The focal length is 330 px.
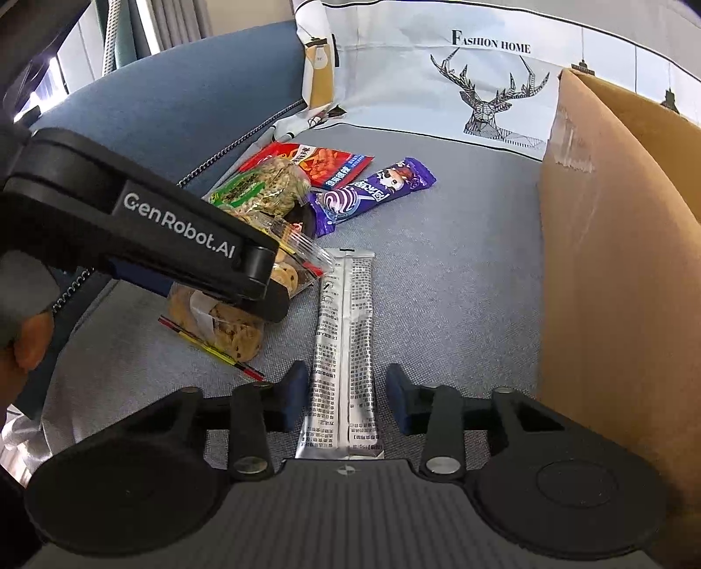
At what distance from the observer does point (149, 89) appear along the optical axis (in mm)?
214

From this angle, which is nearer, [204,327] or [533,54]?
[204,327]

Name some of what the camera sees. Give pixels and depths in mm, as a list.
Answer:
- silver stick pack (344,350): 157 mm
- sofa seat (460,285): 207 mm

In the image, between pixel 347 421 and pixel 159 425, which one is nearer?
pixel 159 425

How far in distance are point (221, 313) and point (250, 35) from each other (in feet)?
1.327

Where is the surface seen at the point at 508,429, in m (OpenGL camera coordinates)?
(0.038, -0.032, -0.066)

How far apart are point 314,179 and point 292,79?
0.218 m

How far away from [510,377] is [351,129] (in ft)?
1.183

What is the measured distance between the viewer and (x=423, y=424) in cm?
9.0

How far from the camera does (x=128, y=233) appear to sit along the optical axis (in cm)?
7.0

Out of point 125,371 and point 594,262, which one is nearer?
point 594,262

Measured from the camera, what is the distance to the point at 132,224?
7.0cm

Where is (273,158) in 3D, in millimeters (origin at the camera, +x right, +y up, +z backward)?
(-63, 117, -262)

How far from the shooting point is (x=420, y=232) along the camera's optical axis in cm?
24.4

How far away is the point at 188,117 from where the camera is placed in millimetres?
256

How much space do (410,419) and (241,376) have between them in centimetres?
11.4

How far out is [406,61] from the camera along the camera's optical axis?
1.366 ft

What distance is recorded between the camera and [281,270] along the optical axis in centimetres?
17.8
